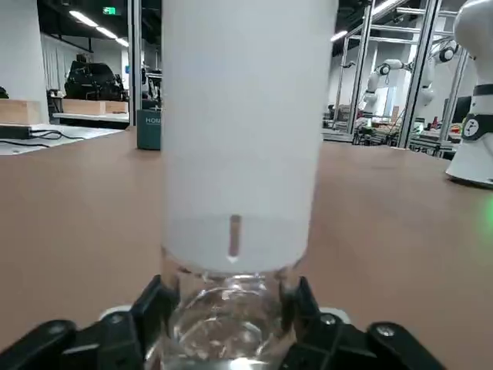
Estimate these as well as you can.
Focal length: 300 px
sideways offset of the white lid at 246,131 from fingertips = Right by 9 mm
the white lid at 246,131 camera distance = 102 mm
